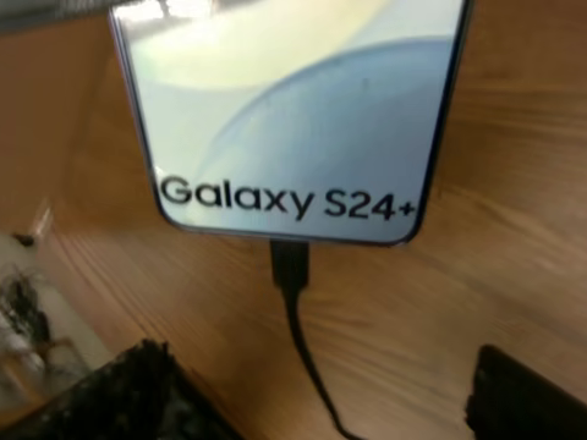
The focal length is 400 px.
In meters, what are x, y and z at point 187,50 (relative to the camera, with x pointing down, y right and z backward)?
(-0.035, -0.021, -0.083)

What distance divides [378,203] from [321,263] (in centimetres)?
35.4

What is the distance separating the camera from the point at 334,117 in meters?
0.087

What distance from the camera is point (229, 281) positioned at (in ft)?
1.696

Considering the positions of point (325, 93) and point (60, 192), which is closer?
point (325, 93)

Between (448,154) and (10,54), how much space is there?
2.178 feet

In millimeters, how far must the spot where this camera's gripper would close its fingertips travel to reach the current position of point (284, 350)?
383

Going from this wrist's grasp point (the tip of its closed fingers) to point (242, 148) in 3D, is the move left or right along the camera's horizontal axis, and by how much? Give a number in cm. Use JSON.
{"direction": "left", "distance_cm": 1.9}

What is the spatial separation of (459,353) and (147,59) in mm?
363

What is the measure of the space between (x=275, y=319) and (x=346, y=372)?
0.104m

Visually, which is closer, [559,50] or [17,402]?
[559,50]

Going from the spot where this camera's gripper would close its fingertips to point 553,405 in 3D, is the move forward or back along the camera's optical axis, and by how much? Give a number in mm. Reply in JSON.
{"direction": "back", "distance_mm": 33}

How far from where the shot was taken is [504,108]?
14.10 inches

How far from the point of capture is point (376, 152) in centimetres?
9.0

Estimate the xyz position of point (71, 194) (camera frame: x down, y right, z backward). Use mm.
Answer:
(-45, -398, -746)

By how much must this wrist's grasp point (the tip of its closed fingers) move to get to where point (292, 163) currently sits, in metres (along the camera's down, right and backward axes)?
(-0.048, -0.008, 0.000)

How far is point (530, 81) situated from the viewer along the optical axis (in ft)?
1.143

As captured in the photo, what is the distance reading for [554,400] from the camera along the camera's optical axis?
0.063 m

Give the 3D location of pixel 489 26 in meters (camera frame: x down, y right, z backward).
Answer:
(-0.192, 0.194, -0.374)

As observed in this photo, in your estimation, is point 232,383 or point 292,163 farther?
point 232,383

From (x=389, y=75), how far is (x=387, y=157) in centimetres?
1.9

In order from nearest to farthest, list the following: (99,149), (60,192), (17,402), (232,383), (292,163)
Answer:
(292,163), (232,383), (99,149), (60,192), (17,402)

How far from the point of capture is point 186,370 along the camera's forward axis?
539mm

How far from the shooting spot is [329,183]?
0.097 meters

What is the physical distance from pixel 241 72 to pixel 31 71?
740 millimetres

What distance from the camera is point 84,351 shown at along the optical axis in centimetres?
215.5

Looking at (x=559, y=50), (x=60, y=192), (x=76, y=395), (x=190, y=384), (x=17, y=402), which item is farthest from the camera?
(x=17, y=402)
